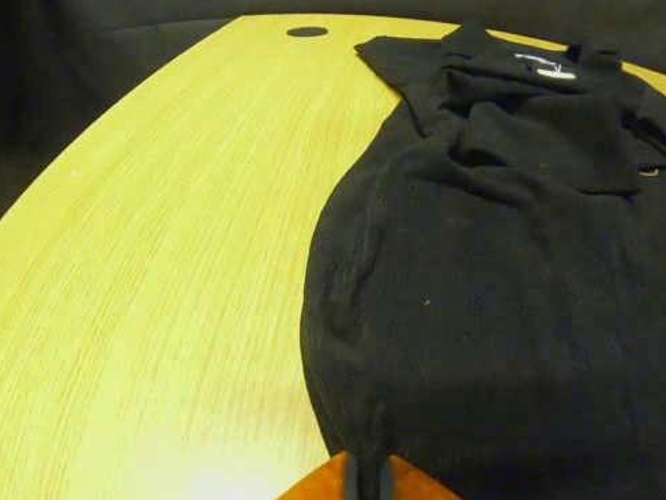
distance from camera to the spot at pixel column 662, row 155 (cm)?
24.0 cm
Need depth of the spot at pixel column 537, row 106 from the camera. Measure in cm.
25.9 cm
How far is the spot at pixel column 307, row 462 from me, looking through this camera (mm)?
129 mm
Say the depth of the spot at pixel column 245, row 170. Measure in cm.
25.1 cm
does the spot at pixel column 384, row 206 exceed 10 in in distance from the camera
No
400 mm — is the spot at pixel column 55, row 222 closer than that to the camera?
Yes
